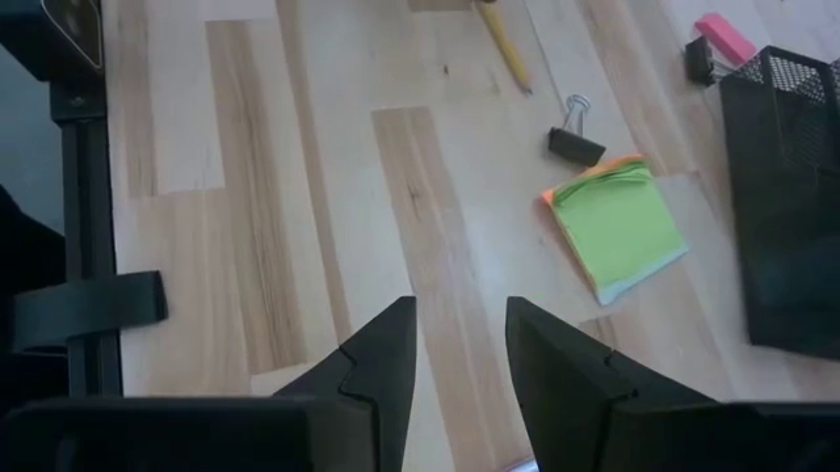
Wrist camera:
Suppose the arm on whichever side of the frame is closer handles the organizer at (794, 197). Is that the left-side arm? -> no
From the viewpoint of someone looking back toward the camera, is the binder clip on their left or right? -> left
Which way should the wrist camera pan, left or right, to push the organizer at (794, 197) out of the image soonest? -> left
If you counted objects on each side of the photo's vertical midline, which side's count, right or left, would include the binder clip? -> right
